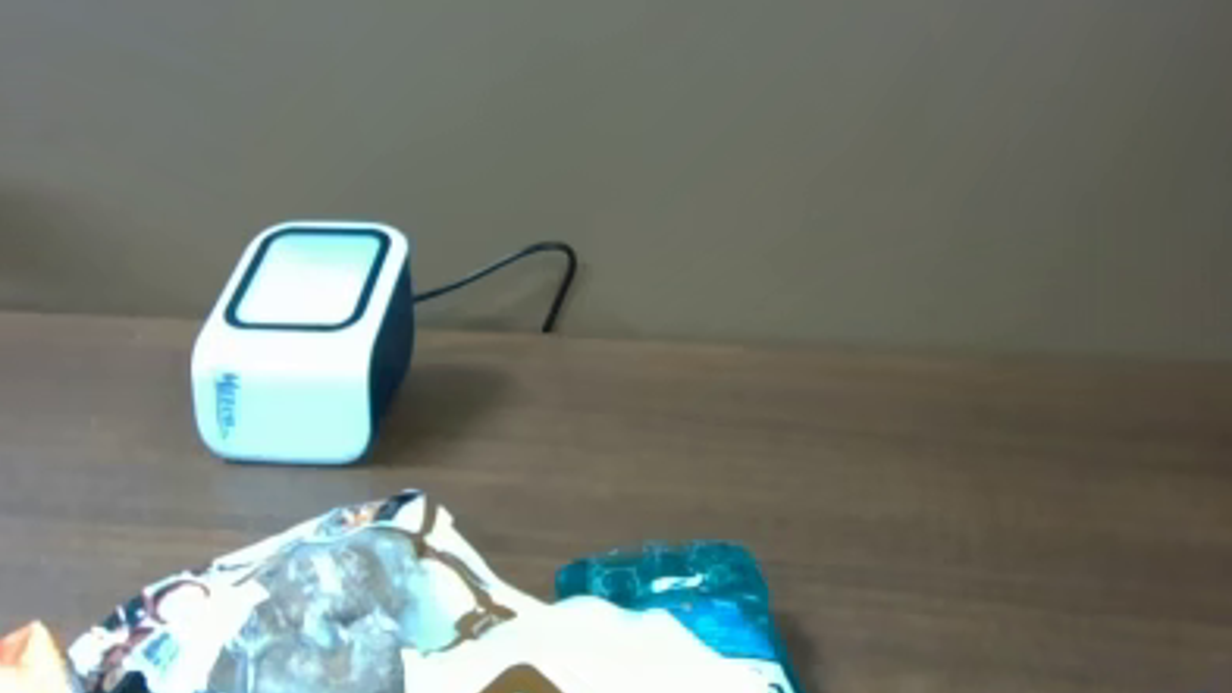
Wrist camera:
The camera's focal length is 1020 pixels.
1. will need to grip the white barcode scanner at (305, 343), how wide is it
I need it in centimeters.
10.5 cm
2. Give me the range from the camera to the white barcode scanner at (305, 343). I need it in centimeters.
It's about 48.4 cm away.
